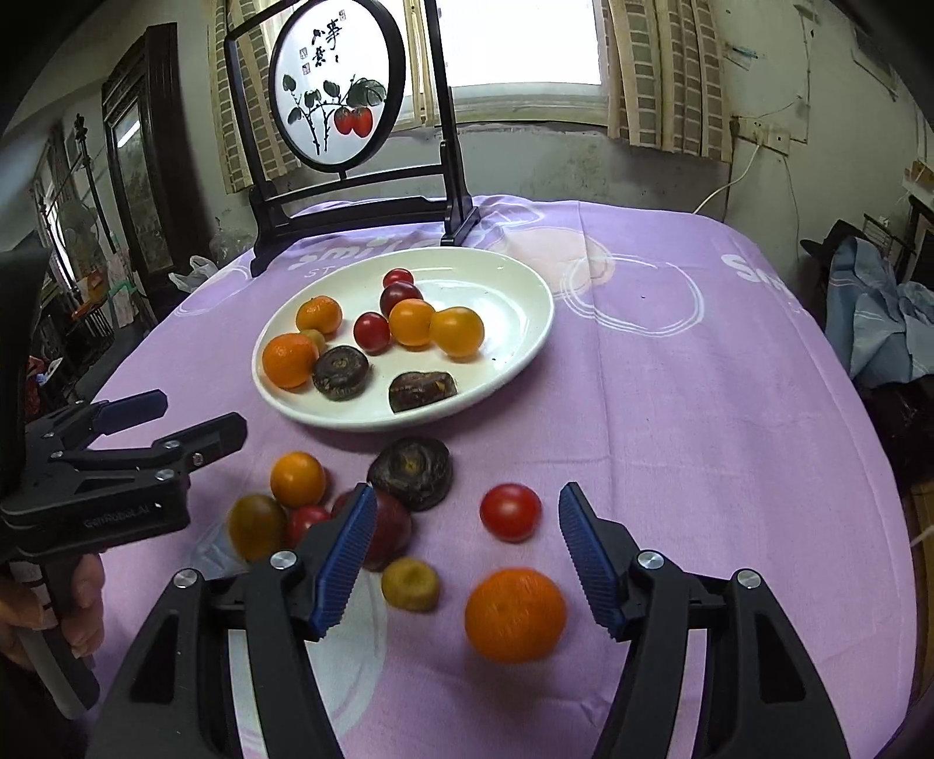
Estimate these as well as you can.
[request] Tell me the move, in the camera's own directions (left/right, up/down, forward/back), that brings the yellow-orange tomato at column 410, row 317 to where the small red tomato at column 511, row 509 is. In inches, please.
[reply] right 2.6 / down 4.5 / back 4.0
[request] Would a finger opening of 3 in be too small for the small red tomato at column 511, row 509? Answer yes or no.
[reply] No
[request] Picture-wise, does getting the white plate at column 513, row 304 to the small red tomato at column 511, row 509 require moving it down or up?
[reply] down
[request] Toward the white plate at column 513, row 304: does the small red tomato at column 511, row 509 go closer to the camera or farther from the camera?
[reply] farther
